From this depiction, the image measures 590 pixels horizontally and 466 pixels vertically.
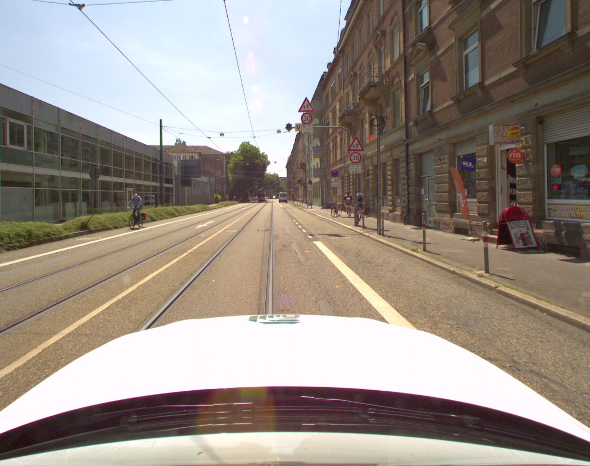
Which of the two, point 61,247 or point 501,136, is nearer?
point 501,136

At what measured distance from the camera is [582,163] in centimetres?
800

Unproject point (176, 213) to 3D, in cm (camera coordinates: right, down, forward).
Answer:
(-999, -163, 2569)

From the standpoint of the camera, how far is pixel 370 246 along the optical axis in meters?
10.2

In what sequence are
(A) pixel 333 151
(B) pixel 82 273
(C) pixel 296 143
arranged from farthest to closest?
(C) pixel 296 143
(A) pixel 333 151
(B) pixel 82 273

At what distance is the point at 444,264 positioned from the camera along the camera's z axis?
738cm

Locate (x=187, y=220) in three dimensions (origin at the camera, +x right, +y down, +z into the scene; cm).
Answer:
(-760, -90, 2167)

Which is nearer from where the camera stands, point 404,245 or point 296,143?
point 404,245

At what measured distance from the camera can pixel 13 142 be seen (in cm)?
1562

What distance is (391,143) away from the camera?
56.4ft

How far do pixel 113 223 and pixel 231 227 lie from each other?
20.1ft

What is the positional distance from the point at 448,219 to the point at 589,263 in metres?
5.58

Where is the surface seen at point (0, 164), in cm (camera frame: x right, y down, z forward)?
(-1426, -321, 1384)

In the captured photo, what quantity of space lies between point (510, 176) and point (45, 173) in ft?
72.7

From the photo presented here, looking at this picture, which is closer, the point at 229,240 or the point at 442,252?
the point at 442,252

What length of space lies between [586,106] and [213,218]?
2096 cm

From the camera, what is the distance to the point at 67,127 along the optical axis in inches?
732

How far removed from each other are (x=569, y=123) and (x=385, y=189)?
11946mm

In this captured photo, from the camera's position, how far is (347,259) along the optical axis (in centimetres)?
806

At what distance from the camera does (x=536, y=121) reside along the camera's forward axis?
819 cm

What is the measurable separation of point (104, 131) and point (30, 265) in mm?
20104

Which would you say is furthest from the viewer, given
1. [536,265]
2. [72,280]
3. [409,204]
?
[409,204]

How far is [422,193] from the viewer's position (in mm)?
14826
